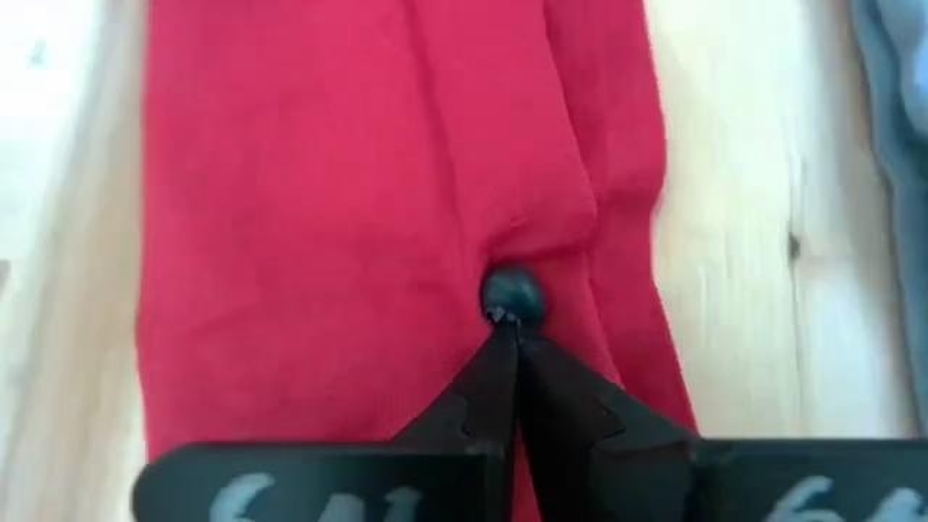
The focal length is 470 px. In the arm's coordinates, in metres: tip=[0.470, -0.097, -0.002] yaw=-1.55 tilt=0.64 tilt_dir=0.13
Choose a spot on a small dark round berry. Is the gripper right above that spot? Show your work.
Small dark round berry: at (511, 296)
Spot straight below the gripper: (512, 349)
Error right in the picture ≈ 0.000 m
Error up in the picture ≈ 0.011 m
Picture right, in the arm's axes = (cos(yaw), sin(yaw)) = (cos(-1.55), sin(-1.55)) = (0.021, -1.000)
Picture up, in the arm's axes = (-sin(yaw), cos(yaw)) = (1.000, 0.021)
Move = error right × picture right + error up × picture up = 0.000 × (0.021, -1.000) + 0.011 × (1.000, 0.021) = (0.011, 0.000) m
Goal = tip + move = (0.470, -0.097) + (0.011, 0.000) = (0.481, -0.097) m
Distance to move = √(0.011² + 0.000²) = 0.011 m
Lined up (within 0.02 m)? 0.011 < 0.02, so yes
